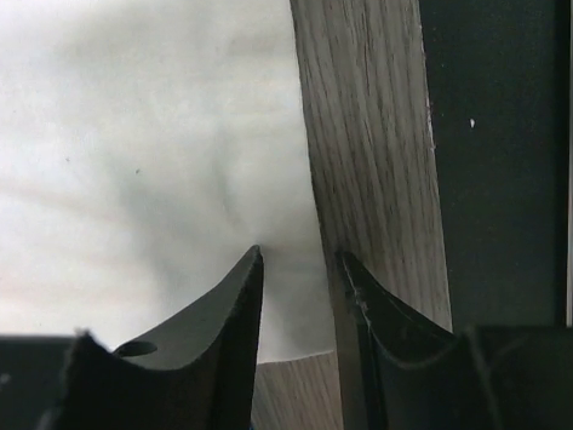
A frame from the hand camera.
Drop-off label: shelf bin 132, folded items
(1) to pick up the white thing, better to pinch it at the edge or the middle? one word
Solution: Edge
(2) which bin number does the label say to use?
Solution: Bin 132
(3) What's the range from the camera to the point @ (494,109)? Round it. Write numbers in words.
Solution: Fourteen centimetres
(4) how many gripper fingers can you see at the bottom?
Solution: Two fingers
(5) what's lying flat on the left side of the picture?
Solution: It's a piece of white cloth.
